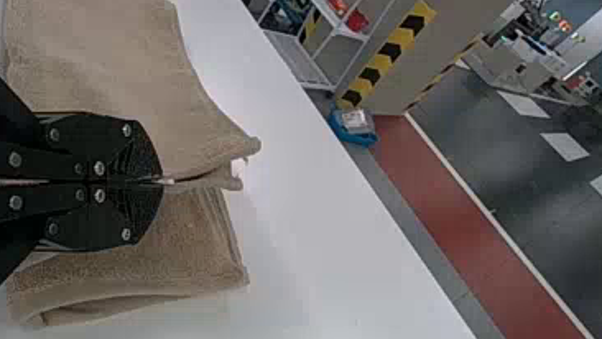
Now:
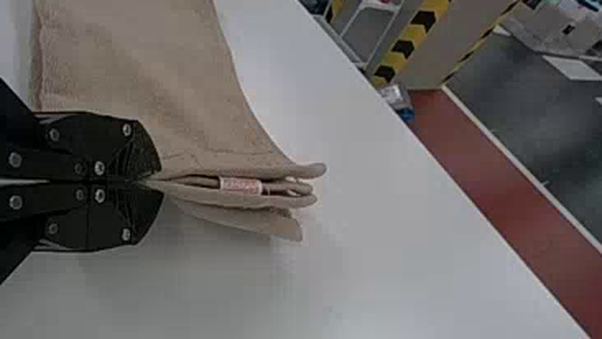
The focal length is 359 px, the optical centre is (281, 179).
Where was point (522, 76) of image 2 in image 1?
[478, 108]
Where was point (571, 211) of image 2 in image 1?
[514, 238]
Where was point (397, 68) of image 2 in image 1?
[363, 93]
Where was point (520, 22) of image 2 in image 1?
[479, 58]
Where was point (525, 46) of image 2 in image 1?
[483, 81]
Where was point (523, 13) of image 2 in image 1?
[482, 51]
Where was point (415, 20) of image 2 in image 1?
[382, 51]
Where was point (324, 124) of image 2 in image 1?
[279, 165]
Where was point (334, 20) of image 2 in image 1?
[307, 42]
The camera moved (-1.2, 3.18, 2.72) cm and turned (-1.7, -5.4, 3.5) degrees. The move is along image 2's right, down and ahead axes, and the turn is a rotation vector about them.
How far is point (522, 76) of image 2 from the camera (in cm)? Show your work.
Match in image 1: (478, 108)
Lens distortion: small
Without the rotation = (478, 108) rotated by (1.7, 5.4, -3.5) degrees = (521, 79)
Shift in y = 79 - 76 = 3 px, too small to triangulate
Estimated depth ≈ 418.8 cm
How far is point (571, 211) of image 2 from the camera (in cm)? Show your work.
Match in image 1: (514, 238)
Lens distortion: small
Without the rotation = (514, 238) rotated by (1.7, 5.4, -3.5) degrees = (567, 215)
Shift in x = 567 - 571 = -4 px, too small to triangulate
Estimated depth ≈ 243.9 cm
